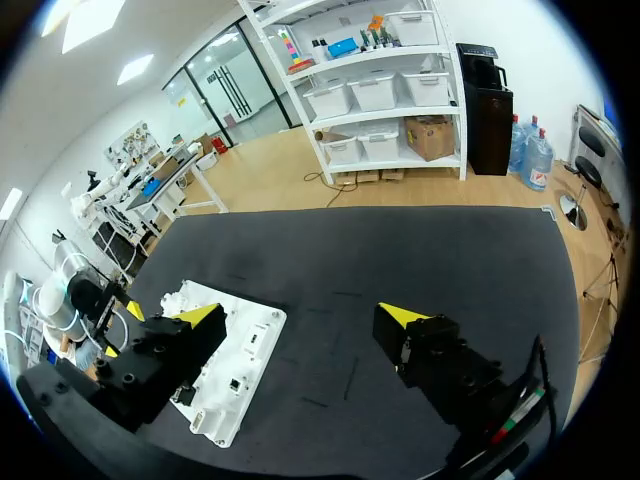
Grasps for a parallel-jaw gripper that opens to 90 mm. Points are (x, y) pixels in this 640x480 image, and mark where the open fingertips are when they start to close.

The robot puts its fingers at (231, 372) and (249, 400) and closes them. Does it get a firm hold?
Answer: Yes

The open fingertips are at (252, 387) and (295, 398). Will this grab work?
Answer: No

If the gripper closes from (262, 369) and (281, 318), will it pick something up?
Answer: No

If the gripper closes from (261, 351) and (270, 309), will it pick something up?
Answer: No

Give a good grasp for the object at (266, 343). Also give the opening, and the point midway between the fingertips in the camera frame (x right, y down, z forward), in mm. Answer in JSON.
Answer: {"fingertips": [[252, 365], [270, 316]], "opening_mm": 82, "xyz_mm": [-68, 153, 273]}

